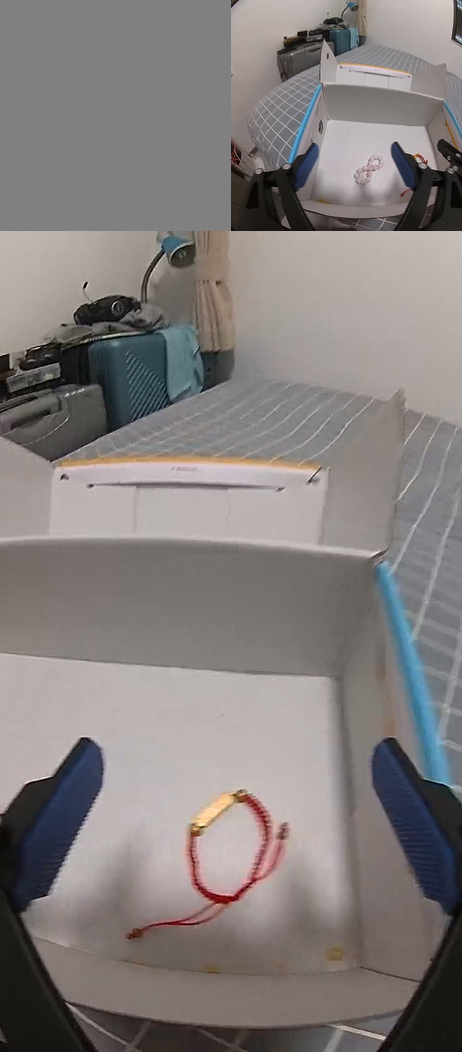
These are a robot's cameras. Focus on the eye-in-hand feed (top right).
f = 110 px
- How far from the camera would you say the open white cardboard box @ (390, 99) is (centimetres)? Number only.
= 24.4
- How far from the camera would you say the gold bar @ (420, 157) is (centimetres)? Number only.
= 22.4
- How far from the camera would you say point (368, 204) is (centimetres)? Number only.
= 16.5
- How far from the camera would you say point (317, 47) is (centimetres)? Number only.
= 70.1
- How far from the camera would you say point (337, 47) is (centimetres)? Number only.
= 85.2
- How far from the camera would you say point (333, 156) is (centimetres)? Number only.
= 24.1
